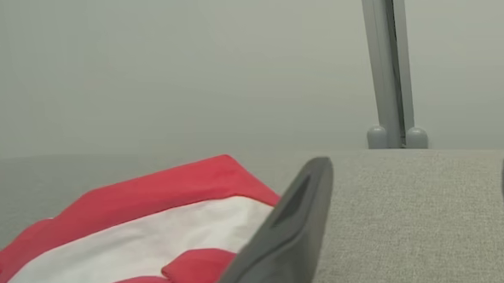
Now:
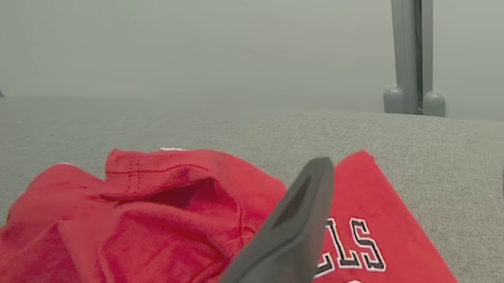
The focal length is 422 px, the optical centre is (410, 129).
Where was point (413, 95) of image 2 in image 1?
[395, 133]
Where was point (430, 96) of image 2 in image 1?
[412, 132]
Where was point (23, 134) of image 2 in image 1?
[10, 193]
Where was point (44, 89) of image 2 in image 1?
[30, 151]
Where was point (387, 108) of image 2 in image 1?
[370, 146]
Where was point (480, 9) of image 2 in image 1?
[453, 46]
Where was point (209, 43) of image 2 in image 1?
[194, 96]
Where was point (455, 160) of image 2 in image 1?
[433, 187]
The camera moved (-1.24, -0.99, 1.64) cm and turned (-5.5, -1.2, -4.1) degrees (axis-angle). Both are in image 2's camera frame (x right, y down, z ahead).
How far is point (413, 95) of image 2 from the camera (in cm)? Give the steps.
Match in image 1: (395, 133)
Lens distortion: small
Without the rotation = (395, 133) rotated by (5.5, 1.2, 4.1) degrees = (405, 92)
Parallax in x = 405 - 413 = -8 px, too small to triangulate
Estimated depth: about 77.4 cm
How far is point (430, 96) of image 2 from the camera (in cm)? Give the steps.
Match in image 1: (412, 132)
Lens distortion: small
Without the rotation = (412, 132) rotated by (5.5, 1.2, 4.1) degrees = (422, 92)
Parallax in x = 422 - 430 = -8 px, too small to triangulate
Estimated depth: about 74.9 cm
